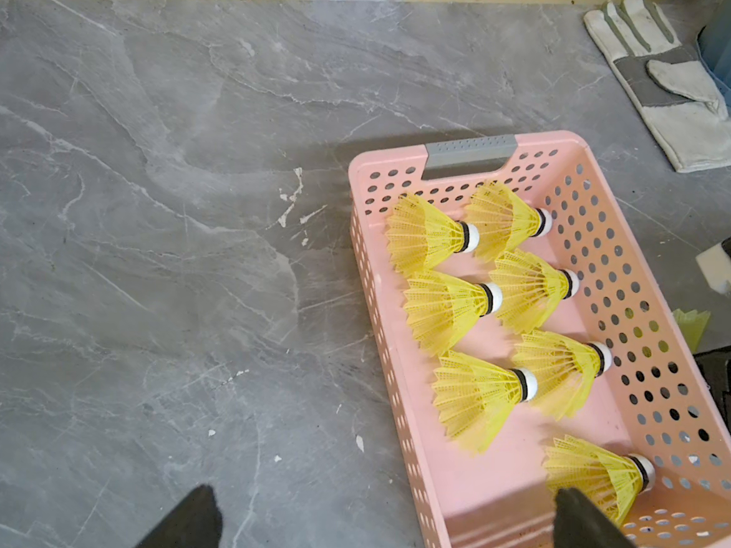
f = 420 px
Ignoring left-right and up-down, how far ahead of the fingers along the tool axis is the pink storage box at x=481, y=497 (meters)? The pink storage box at x=481, y=497: 0.147 meters.
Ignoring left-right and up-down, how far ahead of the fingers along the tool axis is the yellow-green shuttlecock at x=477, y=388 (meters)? The yellow-green shuttlecock at x=477, y=388: 0.171 meters.
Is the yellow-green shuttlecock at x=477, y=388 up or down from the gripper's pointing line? It's down in the gripper's frame.
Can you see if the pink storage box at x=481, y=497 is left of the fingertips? No
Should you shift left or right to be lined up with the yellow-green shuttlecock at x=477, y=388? The answer is right.
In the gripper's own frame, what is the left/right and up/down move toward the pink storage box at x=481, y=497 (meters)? It's 0.078 meters to the right and 0.194 meters down in the gripper's frame.
